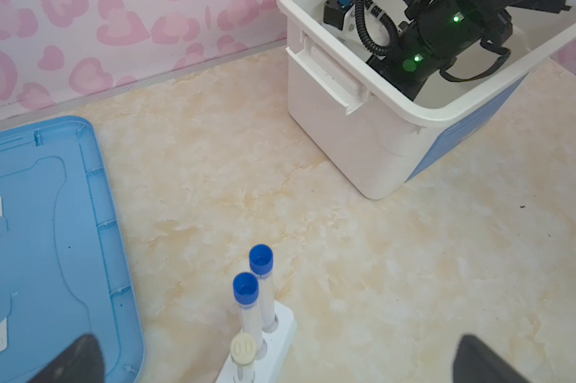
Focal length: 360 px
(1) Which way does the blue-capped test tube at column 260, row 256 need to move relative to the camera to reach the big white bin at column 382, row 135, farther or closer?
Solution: Farther
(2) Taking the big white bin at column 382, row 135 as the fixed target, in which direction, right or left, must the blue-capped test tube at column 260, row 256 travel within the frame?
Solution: Right
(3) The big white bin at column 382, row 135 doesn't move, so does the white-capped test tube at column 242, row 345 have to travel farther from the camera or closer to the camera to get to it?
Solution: Farther
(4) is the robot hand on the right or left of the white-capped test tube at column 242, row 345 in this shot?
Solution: Right
